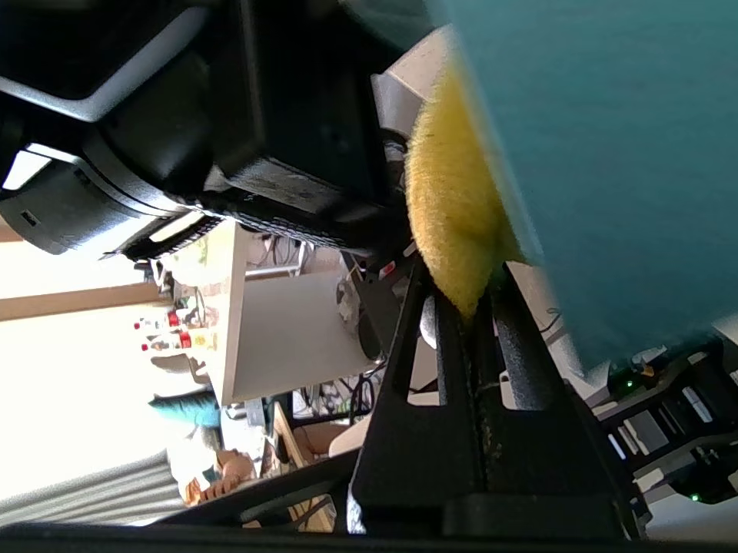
### Depth reading at point (61, 334) in m?
3.41m

### Point (89, 443) is how far from point (684, 445) in m?
3.80m

### For this image, determine the depth of point (684, 445). Give it in m.
0.84m

### Looking at this photo, would you say point (300, 492) is nearer to the camera than point (63, 456)?
Yes

### please estimate depth for point (36, 477)
Give it in m.
3.45m

### Give me the depth of point (89, 443). Give it in m.
3.57m

### the depth at point (275, 390) in m?
1.78m

### Give an estimate of the distance between point (63, 456) and point (300, 492). Give it in m.
3.99m

